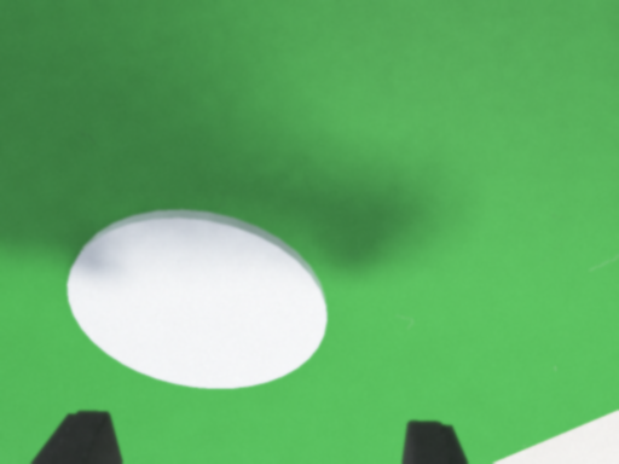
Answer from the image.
The straight-line distance between the spot at pixel <603, 186> and the coaster at pixel <197, 299> is 0.13 meters.
The range from the camera to the coaster at pixel <197, 299> is 0.16 meters.
Taking depth into account, the spot at pixel <600, 35> and the spot at pixel <187, 197> are 0.11 meters apart.
